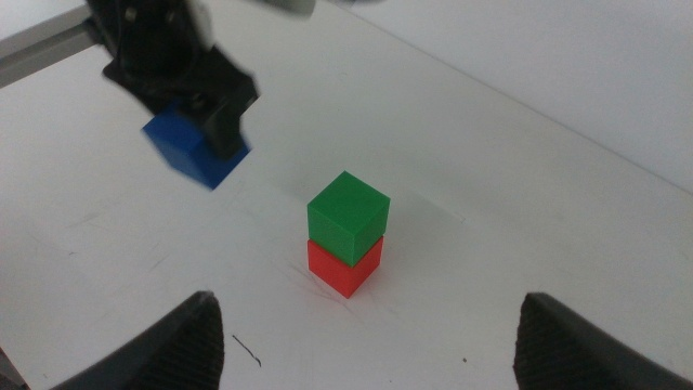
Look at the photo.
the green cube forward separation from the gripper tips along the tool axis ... 27 centimetres
